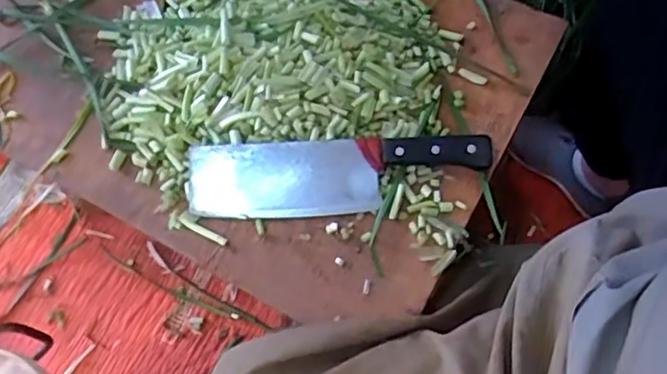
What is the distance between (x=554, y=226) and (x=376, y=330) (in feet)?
1.627

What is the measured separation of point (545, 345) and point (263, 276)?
23.7 centimetres

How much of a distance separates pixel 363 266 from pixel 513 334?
0.458ft

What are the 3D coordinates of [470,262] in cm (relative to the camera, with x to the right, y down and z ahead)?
(13.5, 7.4, 59.6)

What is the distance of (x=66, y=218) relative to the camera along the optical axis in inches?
36.08

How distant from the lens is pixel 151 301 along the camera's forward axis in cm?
86.5

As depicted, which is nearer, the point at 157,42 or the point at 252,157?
the point at 252,157

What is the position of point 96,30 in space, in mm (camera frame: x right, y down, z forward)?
(-254, -168, 642)

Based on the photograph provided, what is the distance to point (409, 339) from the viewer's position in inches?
18.23

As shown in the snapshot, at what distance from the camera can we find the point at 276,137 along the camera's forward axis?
551 millimetres

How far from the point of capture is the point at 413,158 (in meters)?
0.539

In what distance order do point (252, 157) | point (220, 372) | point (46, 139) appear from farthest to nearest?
point (46, 139) → point (252, 157) → point (220, 372)

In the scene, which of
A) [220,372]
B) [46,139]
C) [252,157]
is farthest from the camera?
[46,139]

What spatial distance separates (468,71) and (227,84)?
0.758 feet

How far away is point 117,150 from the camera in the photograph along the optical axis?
57.6 centimetres

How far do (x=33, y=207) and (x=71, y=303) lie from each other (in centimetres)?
16.9

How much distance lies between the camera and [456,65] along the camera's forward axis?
1.901 feet

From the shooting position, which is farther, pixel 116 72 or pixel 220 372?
pixel 116 72

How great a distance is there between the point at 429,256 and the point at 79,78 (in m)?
0.397

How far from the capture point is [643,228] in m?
0.444

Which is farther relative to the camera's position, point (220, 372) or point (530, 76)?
point (530, 76)

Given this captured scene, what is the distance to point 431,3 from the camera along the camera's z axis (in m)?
0.615

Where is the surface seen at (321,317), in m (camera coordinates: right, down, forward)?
(-0.010, 0.111, 0.518)
